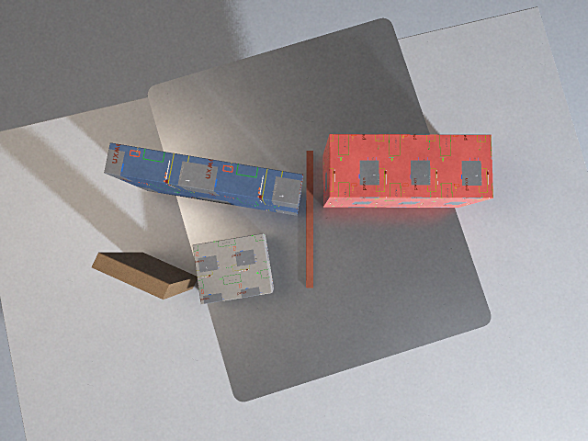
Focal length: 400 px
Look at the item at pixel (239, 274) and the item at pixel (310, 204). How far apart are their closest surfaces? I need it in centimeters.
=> Around 5.1 centimetres
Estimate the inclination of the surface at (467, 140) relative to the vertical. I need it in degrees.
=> Around 89 deg
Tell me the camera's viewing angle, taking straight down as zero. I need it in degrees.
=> Around 4 deg
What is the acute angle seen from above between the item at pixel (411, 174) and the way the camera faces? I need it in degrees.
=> Around 90 deg
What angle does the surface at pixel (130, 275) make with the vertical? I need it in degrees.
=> Around 90 deg
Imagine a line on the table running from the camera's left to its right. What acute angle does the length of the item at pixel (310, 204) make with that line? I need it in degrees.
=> Around 90 deg
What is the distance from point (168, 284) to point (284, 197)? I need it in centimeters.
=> Around 17.7 centimetres
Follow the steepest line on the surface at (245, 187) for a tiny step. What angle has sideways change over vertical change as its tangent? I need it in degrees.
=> Around 90 deg
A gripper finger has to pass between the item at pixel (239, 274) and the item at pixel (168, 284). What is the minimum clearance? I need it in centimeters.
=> Around 1.2 centimetres
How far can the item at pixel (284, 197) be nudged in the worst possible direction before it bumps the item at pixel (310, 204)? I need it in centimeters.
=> Around 0.8 centimetres
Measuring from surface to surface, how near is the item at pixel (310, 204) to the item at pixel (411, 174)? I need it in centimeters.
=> Around 1.6 centimetres
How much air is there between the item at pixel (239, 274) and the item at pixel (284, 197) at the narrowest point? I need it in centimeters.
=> Around 3.9 centimetres
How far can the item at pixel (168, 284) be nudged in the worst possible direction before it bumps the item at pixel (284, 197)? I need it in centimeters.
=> Around 9.8 centimetres
